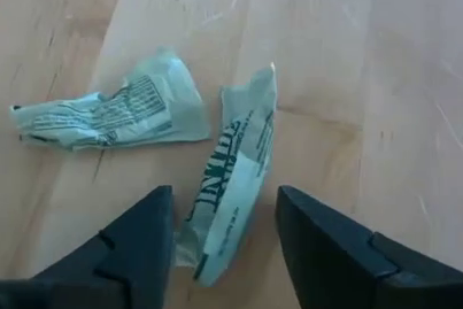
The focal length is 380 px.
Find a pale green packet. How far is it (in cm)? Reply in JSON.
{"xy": [152, 114], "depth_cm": 11.0}
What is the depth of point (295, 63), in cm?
12.3
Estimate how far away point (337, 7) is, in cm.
12.9
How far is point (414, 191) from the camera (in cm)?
11.0
